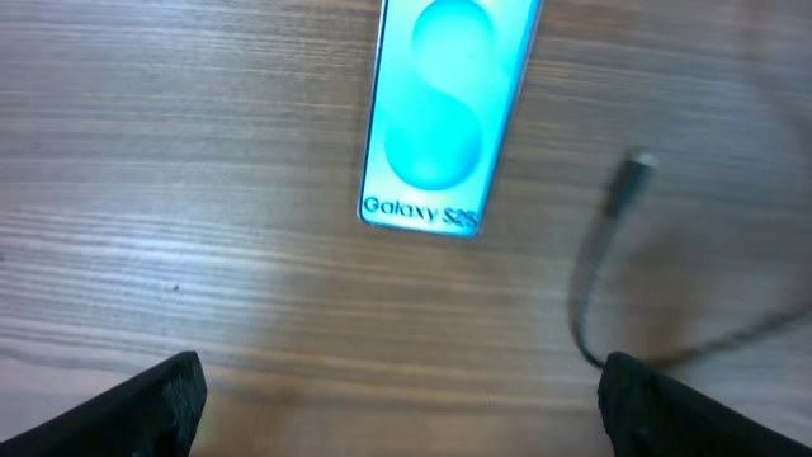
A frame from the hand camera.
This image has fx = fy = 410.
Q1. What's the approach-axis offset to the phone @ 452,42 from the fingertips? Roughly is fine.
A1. 14 cm

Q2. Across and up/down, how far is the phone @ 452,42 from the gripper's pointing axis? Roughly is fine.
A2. 2 cm right, 7 cm up

